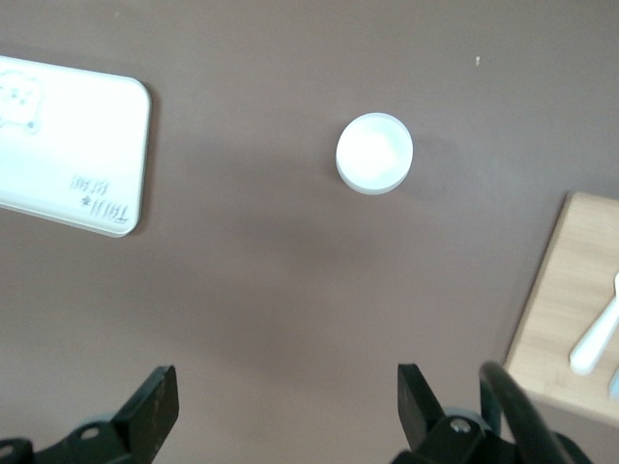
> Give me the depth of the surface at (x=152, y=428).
12.5 cm
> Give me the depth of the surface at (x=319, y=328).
50.6 cm
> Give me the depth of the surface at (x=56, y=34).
52.9 cm
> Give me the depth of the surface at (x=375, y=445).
51.4 cm
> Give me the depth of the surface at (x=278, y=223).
49.7 cm
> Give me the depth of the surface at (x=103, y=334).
59.1 cm
